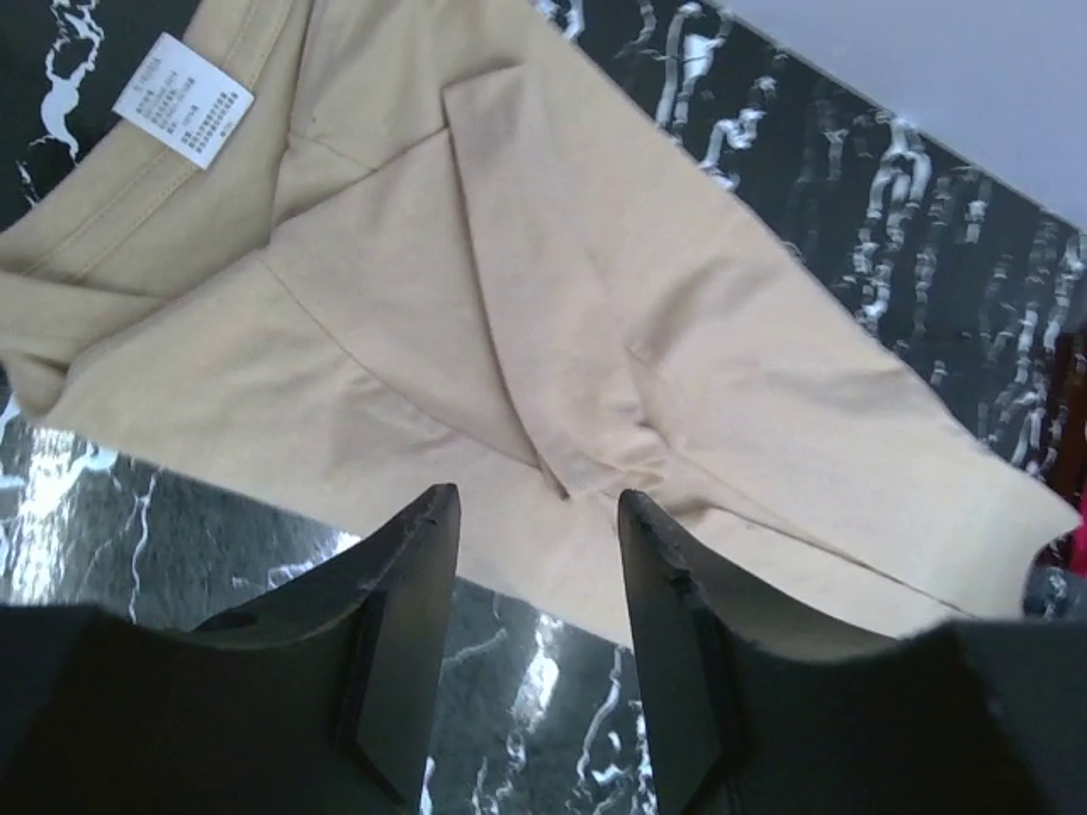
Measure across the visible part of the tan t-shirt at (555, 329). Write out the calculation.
Physical span ~ 22.5 cm
Edges: (463, 574), (639, 111)
Apparent span = sqrt((639 - 463)**2 + (574 - 111)**2) = 495 px
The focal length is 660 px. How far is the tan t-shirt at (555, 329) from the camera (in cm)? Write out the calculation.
Depth = focal length * physical span / apparent span = 660 * 22.5 / 495 = 30.0 cm
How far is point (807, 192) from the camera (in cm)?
35.5
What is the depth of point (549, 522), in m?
0.317
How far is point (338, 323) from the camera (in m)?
0.256
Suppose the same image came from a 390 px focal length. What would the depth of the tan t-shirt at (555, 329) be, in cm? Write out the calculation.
Depth = focal length * physical span / apparent span = 390 * 22.5 / 495 = 17.7 cm
